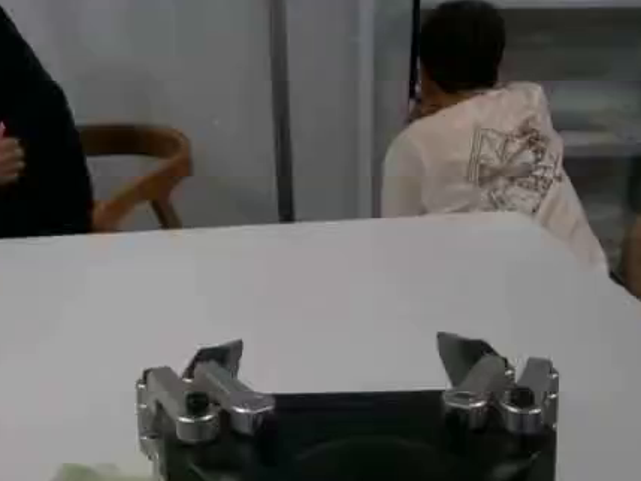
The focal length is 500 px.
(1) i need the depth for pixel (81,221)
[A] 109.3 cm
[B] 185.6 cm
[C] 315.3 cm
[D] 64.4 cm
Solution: A
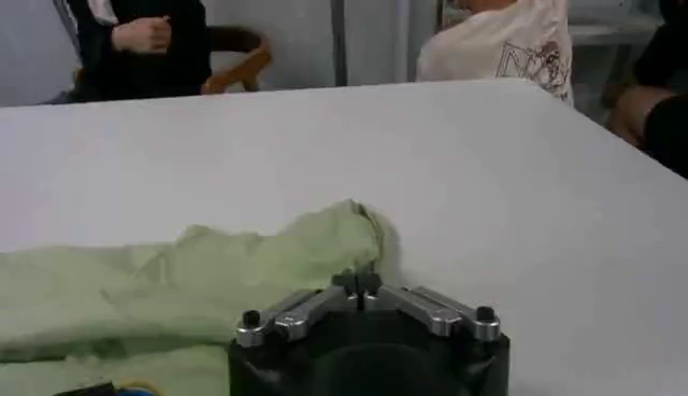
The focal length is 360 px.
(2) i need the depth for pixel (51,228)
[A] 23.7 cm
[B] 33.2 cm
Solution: B
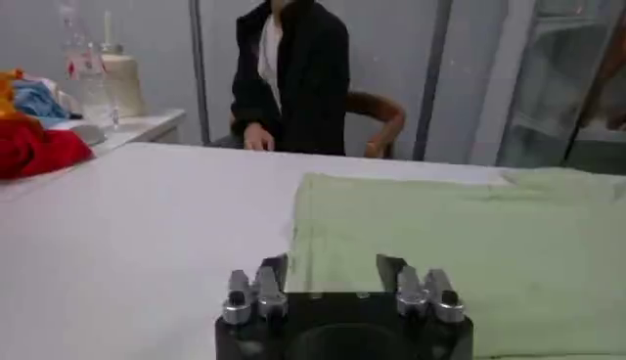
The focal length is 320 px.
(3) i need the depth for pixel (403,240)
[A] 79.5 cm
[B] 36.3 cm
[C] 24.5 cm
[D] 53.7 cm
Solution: B
